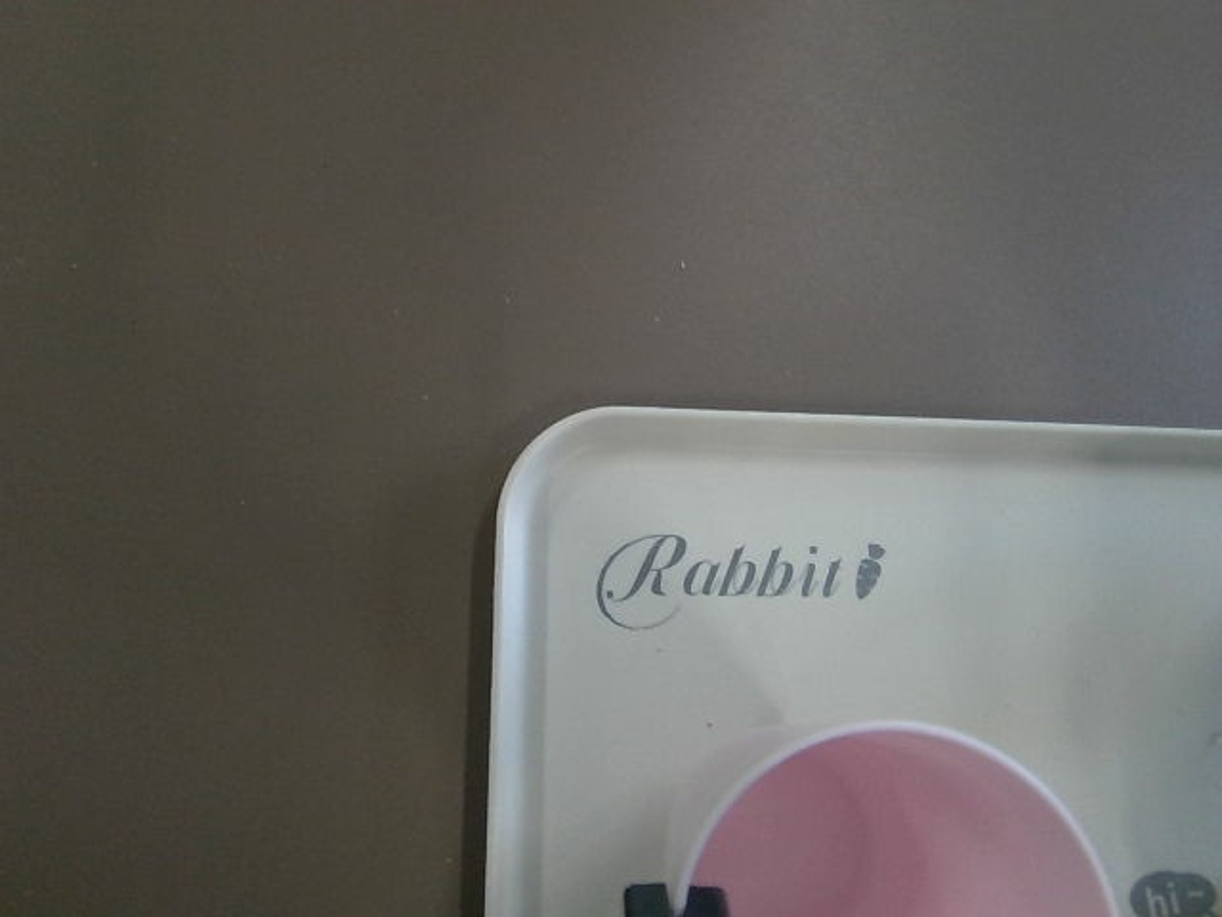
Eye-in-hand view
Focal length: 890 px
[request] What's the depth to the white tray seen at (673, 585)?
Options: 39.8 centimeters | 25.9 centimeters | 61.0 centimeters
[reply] 25.9 centimeters
